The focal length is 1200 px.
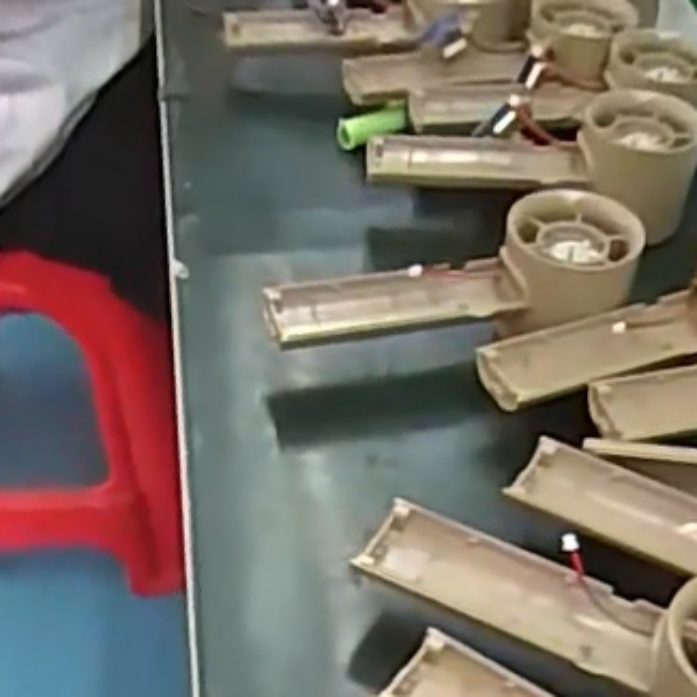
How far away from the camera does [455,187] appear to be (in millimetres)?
602

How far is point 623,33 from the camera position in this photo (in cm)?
65.5

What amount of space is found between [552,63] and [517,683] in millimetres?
385

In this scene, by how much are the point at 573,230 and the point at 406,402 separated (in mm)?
103

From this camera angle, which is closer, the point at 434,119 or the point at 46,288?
the point at 434,119

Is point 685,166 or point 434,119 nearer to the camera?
point 685,166

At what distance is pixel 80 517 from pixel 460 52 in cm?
81.9

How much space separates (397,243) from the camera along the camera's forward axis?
595 millimetres

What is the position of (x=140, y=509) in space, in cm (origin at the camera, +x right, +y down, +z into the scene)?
(-22.8, 17.9, 133.9)

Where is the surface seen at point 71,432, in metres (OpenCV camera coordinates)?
(-0.388, 0.122, 1.739)

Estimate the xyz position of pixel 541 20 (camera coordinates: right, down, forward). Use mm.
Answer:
(103, -170, 656)

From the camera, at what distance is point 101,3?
3.244ft

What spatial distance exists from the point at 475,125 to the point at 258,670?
1.086ft

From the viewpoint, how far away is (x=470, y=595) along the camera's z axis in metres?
0.398

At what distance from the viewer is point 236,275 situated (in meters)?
0.575

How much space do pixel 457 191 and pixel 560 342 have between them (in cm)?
13.3

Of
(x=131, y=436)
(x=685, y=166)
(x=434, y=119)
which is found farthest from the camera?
(x=131, y=436)

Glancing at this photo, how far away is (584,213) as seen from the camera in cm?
52.3

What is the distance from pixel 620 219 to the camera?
1.681ft

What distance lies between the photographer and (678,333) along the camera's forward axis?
49.5cm

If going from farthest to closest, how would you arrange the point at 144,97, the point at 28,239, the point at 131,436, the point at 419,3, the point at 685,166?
the point at 131,436 → the point at 28,239 → the point at 144,97 → the point at 419,3 → the point at 685,166

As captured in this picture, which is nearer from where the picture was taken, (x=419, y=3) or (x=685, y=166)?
(x=685, y=166)

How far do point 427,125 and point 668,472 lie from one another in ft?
0.861
